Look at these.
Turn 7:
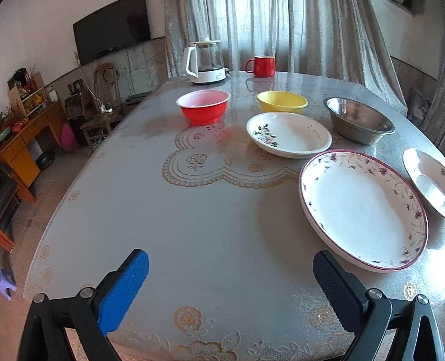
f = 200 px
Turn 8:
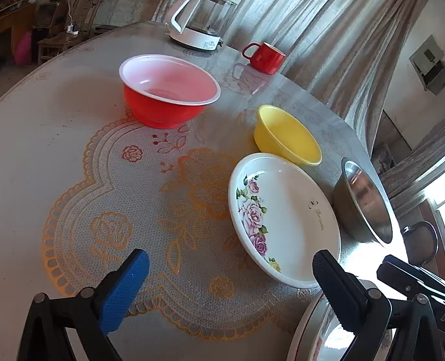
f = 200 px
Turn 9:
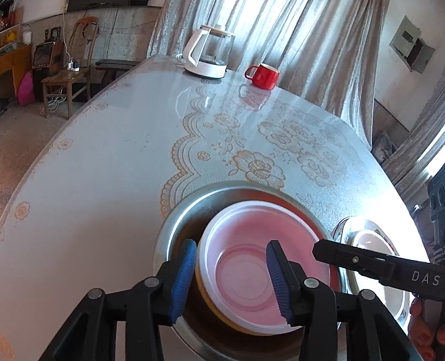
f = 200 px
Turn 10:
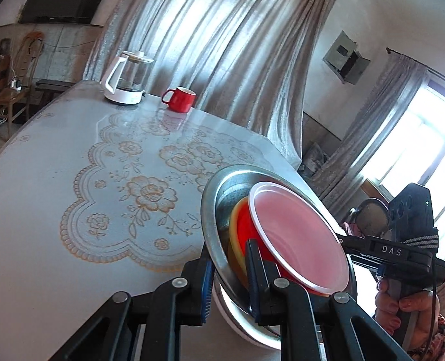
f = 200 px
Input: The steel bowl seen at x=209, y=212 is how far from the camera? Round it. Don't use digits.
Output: twelve centimetres
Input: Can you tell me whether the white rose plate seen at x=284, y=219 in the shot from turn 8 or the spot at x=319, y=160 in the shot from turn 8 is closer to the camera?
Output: the white rose plate seen at x=284, y=219 in the shot from turn 8
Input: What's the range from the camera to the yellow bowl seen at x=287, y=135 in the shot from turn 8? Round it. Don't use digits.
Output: thirty centimetres
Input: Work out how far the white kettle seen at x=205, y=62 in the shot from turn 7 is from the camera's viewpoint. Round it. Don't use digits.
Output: sixty-one centimetres
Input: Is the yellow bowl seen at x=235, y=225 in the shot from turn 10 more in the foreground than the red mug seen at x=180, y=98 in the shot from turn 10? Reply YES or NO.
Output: YES
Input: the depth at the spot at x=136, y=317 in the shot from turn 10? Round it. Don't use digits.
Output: six centimetres
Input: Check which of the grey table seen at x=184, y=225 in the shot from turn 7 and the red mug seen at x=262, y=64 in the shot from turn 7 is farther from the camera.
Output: the red mug
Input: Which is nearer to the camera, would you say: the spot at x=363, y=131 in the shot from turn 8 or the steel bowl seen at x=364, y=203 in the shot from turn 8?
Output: the steel bowl seen at x=364, y=203 in the shot from turn 8
